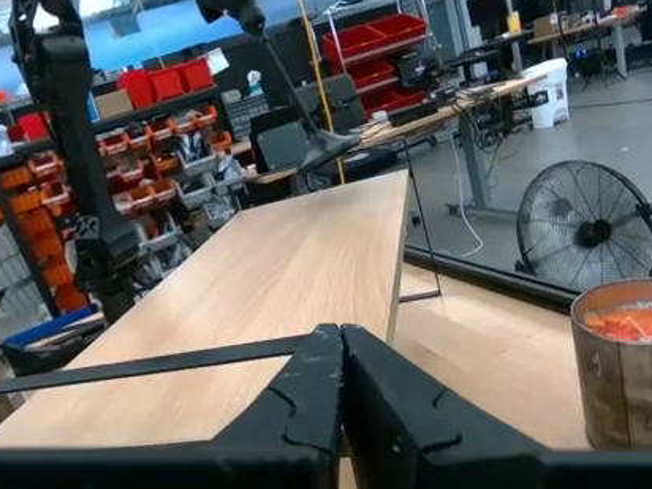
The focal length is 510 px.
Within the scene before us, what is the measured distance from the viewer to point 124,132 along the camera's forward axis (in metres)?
2.497

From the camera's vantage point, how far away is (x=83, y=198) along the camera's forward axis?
0.660m

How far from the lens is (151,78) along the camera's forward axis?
8.151ft

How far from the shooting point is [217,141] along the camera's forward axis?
2.614m

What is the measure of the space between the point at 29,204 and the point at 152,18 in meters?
2.124

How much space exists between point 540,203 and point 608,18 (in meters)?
3.863

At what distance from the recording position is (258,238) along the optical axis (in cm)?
47.7

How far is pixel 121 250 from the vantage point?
68.8cm

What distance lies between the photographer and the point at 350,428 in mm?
89

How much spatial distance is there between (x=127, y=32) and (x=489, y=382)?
4.591m

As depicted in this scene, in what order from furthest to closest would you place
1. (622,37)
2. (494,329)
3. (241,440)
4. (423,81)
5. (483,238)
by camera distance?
(622,37) → (423,81) → (483,238) → (494,329) → (241,440)

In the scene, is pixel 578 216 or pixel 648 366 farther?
pixel 578 216

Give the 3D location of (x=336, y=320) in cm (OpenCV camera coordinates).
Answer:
(0.5, 3.9, 26.4)

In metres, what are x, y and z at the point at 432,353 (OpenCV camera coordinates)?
(0.100, 0.103, 0.489)

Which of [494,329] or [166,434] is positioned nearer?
[166,434]

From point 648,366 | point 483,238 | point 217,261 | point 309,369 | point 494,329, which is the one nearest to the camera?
point 309,369

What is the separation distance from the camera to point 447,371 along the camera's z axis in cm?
45.8

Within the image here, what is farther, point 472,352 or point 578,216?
point 578,216

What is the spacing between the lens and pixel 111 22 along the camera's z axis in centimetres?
417.1

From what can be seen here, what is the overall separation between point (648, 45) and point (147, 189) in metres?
5.024

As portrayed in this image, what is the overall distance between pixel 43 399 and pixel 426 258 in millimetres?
514

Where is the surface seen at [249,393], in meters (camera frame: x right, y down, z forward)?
(-0.033, 0.064, 0.218)

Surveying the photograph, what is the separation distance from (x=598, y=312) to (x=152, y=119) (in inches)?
98.71
